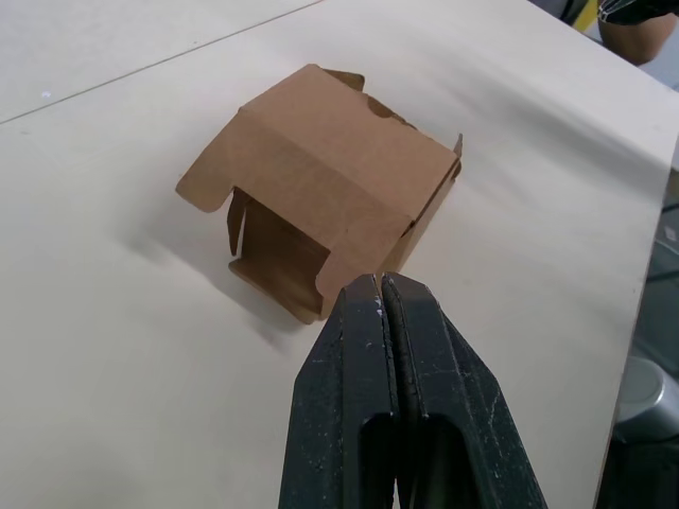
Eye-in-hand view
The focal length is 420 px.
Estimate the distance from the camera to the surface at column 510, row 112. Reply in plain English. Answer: Somewhere near 0.439 m.
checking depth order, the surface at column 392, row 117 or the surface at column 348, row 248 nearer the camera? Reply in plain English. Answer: The surface at column 348, row 248 is closer.
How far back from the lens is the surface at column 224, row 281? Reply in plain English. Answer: About 0.233 m.
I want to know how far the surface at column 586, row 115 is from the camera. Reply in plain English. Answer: 0.482 m from the camera.
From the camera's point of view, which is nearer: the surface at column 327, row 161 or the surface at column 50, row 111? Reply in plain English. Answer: The surface at column 327, row 161.
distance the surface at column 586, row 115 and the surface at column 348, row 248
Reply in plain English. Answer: 0.435 m
